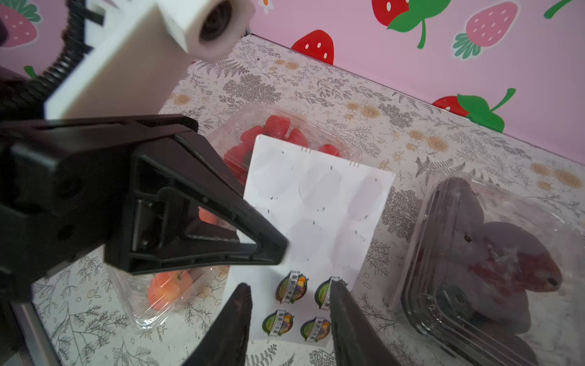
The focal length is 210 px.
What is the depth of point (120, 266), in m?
0.101
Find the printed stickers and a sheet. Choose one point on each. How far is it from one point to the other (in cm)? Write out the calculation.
Printed stickers: pixel (291, 288), depth ≈ 11.7 cm
Sheet: pixel (319, 203), depth ≈ 10.6 cm
Offset across the image ≈ 4.9 cm
Depth offset = 11.7 - 10.6 = 1.1 cm
Straight-line distance = √(offset across the image² + depth offset²) = √(4.9² + 1.1²) = 5.0 cm
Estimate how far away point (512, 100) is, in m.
0.422
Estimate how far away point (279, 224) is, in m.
0.108
